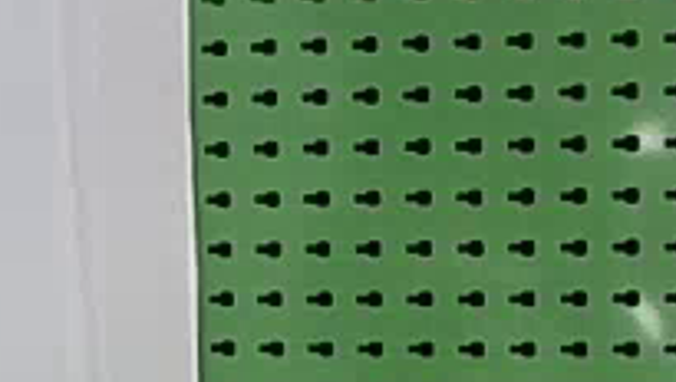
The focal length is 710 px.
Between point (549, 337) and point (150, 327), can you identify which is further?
point (150, 327)

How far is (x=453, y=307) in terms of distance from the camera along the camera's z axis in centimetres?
69.2

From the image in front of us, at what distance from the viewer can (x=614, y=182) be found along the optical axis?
65.2 centimetres

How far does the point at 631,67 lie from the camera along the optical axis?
0.642 meters

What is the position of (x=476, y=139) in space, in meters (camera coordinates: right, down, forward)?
(0.137, -0.050, 0.686)

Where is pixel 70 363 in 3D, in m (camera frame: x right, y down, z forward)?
(-0.259, 0.170, 0.746)

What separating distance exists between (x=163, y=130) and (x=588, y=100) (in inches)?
16.37

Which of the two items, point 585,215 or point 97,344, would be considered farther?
point 97,344

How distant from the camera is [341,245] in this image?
0.709m

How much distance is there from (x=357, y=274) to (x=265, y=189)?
0.124 meters

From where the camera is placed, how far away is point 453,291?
2.265 feet

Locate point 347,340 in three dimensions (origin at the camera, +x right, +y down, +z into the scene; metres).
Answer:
(0.012, 0.148, 0.715)

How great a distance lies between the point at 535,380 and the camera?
2.234 ft

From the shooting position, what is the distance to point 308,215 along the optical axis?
0.713 meters

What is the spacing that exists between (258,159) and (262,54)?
0.104m

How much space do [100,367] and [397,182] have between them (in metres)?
0.350

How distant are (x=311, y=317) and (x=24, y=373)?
0.273 metres

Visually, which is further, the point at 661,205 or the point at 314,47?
the point at 314,47

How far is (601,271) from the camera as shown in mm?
660

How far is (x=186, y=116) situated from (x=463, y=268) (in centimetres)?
31.0

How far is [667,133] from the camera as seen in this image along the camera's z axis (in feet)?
2.097
